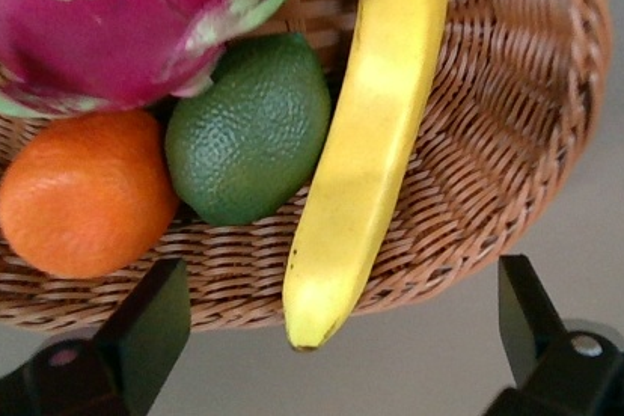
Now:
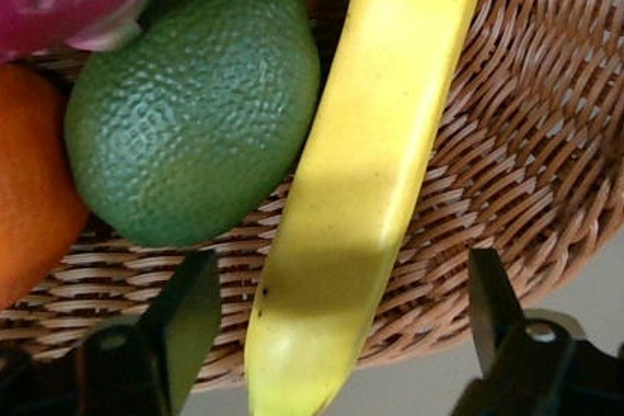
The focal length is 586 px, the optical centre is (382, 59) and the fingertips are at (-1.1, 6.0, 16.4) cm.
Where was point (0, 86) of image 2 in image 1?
[125, 119]
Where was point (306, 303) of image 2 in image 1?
[321, 260]
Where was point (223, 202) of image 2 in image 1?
[267, 192]
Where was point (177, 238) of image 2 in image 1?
[237, 217]
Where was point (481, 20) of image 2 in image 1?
[450, 63]
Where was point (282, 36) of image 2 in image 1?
[303, 84]
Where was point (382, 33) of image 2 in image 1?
[369, 80]
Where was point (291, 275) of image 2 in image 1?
[311, 241]
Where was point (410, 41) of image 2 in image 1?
[387, 85]
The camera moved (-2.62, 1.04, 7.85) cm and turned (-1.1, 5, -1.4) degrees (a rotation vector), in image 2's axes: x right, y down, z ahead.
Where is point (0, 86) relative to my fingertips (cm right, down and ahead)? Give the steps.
Same point in image 1: (125, 119)
Lens distortion: small
Corrected for the turn = (125, 119) rotated by (1.1, -5, 1.4) degrees = (61, 103)
Shift in x = 61 − 0 = 61 px
Pixels from centre = 61 − 382 = -321 px
Depth = (focal length × move right − pixels from centre × move ahead) ÷ shift = (586 × (-2.62) − (-321) × 7.85) ÷ 61 = (-1535.32 − (-2519.85)) ÷ 61 = 984.53 ÷ 61 = 16.1 cm
Right of the camera = (x − centre x) × depth ÷ focal length = (0 − 382) × 16.1 ÷ 586 = -10.5 cm
Down from the camera = (y − centre y) × depth ÷ focal length = (86 − 59) × 16.1 ÷ 586 = 0.7 cm
Offset = (right, down, depth) − fingertips = (-10.5, 0.7, 16.1) − (-1.1, 6.0, 16.4) = (-9.4, -5.3, -0.3) cm
Would the fingertips close on that exact spot? no
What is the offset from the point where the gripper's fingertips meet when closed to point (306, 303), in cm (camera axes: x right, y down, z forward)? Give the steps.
Same point in image 1: (321, 260)
Lens distortion: small
Corrected for the turn = (321, 260) rotated by (1.1, -5, 1.4) degrees = (264, 248)
Shift in y = 248 − 303 = -55 px
Pixels from centre = 248 − 59 = 189 px
Depth = (focal length × move down − pixels from centre × move ahead) ÷ shift = (586 × 1.04 − 189 × 7.85) ÷ (-55) = (609.44 − 1483.65) ÷ (-55) = -874.21 ÷ (-55) = 15.9 cm
Right of the camera = (x − centre x) × depth ÷ focal length = (306 − 382) × 15.9 ÷ 586 = -2.1 cm
Down from the camera = (y − centre y) × depth ÷ focal length = (303 − 59) × 15.9 ÷ 586 = 6.6 cm
Offset = (right, down, depth) − fingertips = (-2.1, 6.6, 15.9) − (-1.1, 6.0, 16.4) = (-1.0, 0.6, -0.5) cm
Would the fingertips close on that exact spot? yes
